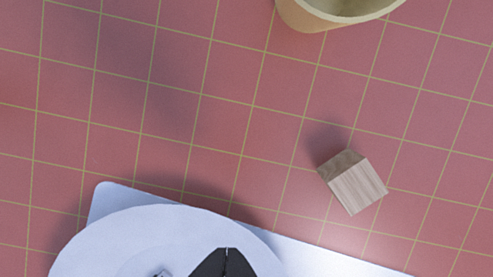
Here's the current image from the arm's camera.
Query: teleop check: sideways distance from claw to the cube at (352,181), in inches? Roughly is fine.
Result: right 4 in
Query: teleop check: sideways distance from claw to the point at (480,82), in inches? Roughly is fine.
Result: right 9 in
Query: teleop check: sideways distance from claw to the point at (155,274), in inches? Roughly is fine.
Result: left 3 in
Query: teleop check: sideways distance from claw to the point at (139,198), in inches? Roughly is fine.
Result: left 4 in
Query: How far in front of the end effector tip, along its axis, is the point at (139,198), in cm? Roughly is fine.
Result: ~8 cm
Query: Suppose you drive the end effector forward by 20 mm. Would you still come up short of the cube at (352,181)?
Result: yes
